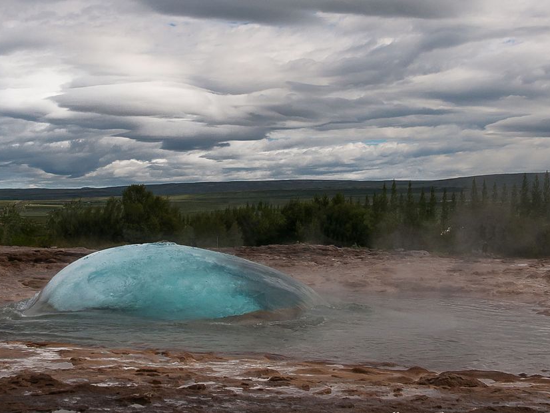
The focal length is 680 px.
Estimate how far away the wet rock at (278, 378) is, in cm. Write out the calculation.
Opposite edges: (268, 379), (290, 379)
True span ≈ 14.2 cm
Apparent span = 290 - 268 = 22 px
Depth = focal length × true span / apparent span = 680 × 14.2 / 22 = 438.9 cm
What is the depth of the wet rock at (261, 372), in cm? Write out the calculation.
Opposite edges: (243, 373), (280, 373)
True span ≈ 25.2 cm
Apparent span = 280 - 243 = 37 px
Depth = focal length × true span / apparent span = 680 × 25.2 / 37 = 463.1 cm
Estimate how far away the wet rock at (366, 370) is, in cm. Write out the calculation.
Opposite edges: (350, 370), (379, 373)
True span ≈ 22.0 cm
Apparent span = √((379 - 350)² + (373 - 370)²) = 29 px
Depth = focal length × true span / apparent span = 680 × 22.0 / 29 = 515.9 cm
